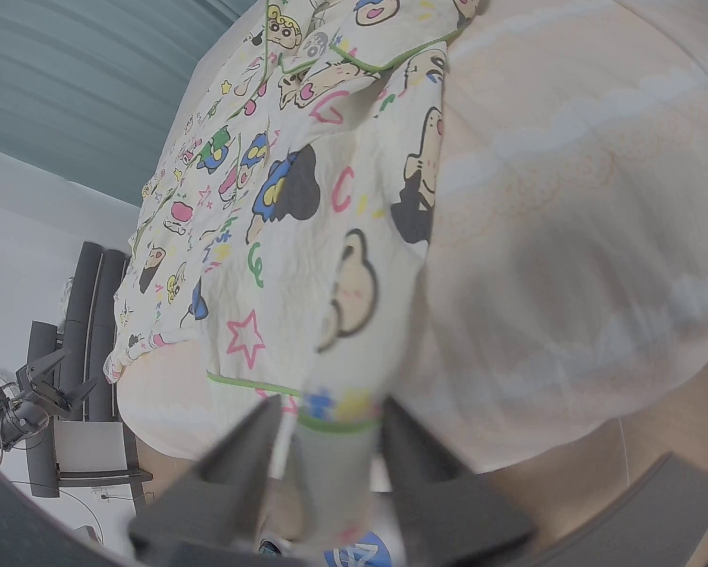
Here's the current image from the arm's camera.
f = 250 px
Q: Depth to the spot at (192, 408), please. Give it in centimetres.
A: I'd say 14.1 centimetres.
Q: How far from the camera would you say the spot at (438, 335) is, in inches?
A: That's 3.2 inches.
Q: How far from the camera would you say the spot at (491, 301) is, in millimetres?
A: It's 77 millimetres away.
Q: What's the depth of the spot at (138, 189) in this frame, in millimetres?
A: 1425 millimetres from the camera.
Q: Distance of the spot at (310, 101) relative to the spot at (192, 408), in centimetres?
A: Straight line: 20.8 centimetres.
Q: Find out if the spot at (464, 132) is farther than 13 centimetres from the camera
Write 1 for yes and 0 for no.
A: 0
